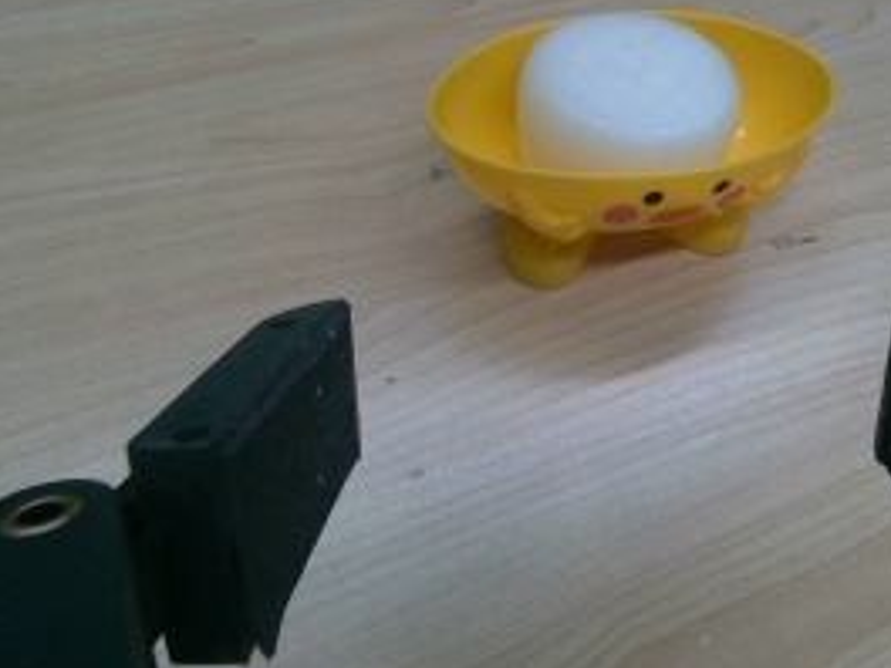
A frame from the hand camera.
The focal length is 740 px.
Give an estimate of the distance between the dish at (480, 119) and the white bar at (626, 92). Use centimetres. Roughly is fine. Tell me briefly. Going straight from the dish at (480, 119) to the white bar at (626, 92) covers 5 cm.
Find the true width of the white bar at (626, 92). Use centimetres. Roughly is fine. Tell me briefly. From the image, the width of the white bar at (626, 92) is estimated at 6 cm.
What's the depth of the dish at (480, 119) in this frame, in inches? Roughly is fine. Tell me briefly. The dish at (480, 119) lies at roughly 9 in from the camera.
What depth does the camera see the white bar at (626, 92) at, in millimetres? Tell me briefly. The range from the camera to the white bar at (626, 92) is 204 mm.
